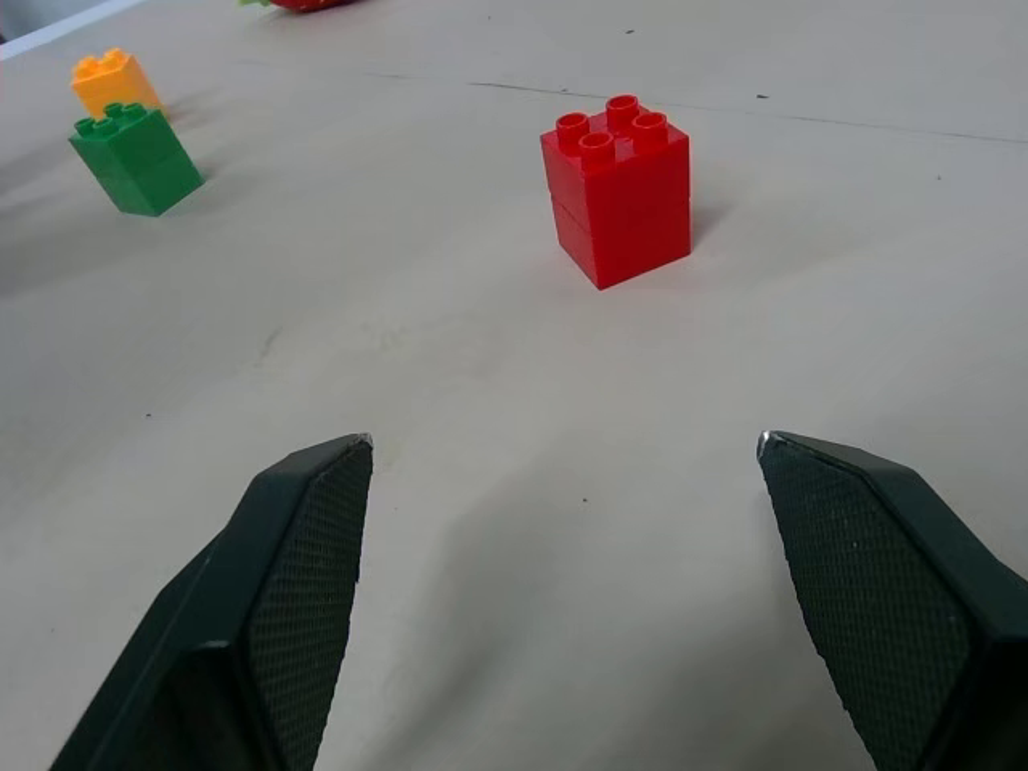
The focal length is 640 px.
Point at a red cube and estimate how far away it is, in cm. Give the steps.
Location: (620, 191)
Endpoints: (607, 104), (639, 274)
Size in pixels = sqrt((639 - 607)^2 + (274 - 104)^2) = 173 px
True size ≈ 4.5 cm
Depth = focal length * true size / size in pixels = 640 * 4.5 / 173 = 16.6 cm
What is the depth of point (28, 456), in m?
0.178
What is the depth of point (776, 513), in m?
0.097
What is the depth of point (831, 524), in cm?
8.1
